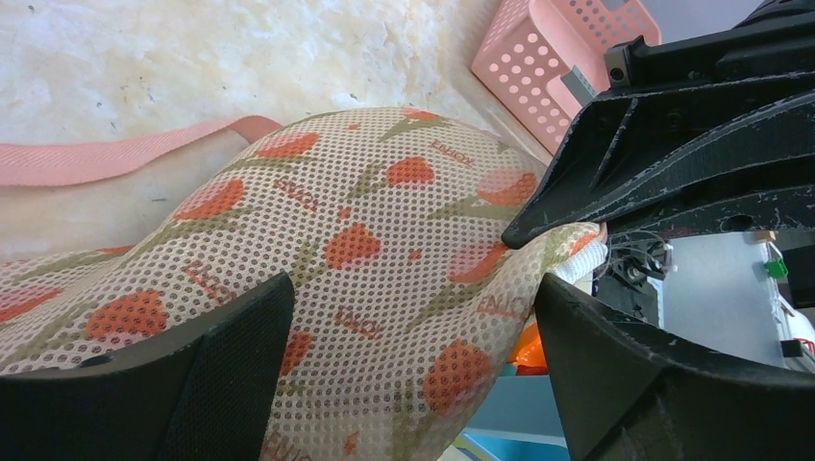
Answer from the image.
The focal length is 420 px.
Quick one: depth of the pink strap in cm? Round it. 19cm.
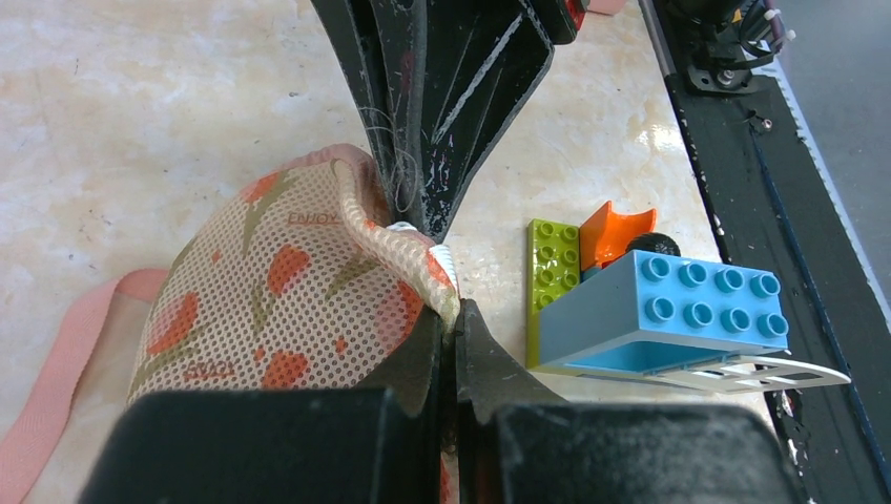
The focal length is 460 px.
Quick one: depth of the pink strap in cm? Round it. 20cm.
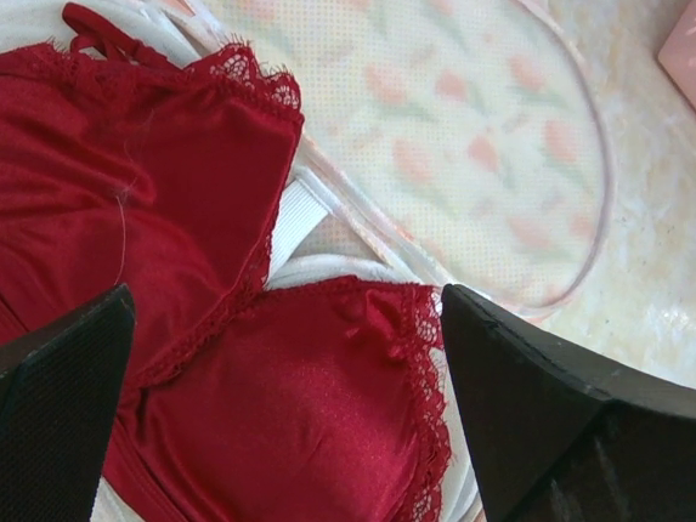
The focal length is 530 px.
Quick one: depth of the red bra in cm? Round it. 21cm.
